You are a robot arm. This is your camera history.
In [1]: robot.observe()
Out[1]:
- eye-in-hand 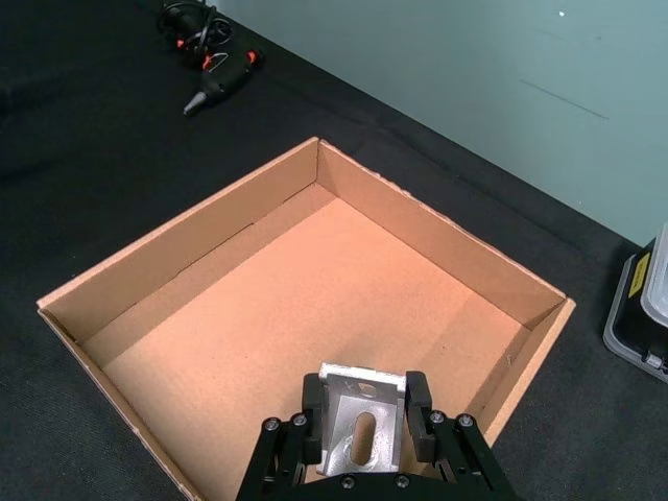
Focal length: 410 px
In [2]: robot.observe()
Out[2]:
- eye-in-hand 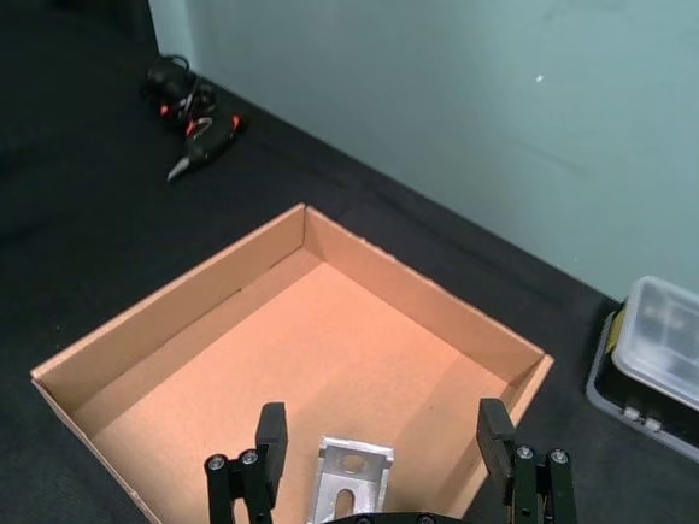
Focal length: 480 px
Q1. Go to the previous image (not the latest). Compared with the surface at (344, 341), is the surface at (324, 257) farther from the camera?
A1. Yes

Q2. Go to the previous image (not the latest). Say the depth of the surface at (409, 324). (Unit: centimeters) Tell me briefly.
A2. Roughly 25.4 centimeters from the viewpoint.

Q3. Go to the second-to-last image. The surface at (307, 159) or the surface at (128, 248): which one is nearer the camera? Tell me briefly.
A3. Going with the surface at (128, 248).

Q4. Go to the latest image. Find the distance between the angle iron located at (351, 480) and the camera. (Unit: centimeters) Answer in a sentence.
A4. The camera is 24.4 centimeters from the angle iron located at (351, 480).

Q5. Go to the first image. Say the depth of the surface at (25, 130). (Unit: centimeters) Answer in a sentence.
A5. The surface at (25, 130) sits about 33.5 centimeters away.

